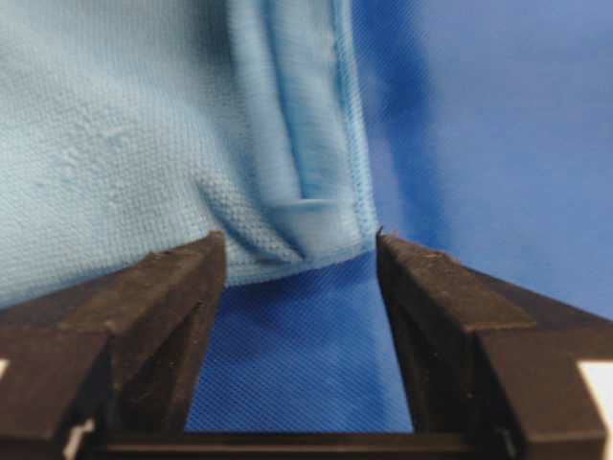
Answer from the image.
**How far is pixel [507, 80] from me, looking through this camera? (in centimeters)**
22.0 cm

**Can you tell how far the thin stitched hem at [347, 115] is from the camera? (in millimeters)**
196 mm

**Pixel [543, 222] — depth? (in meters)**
0.203 m

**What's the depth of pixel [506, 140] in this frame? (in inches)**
8.4 in

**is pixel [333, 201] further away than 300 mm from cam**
no

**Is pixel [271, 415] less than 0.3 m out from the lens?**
yes

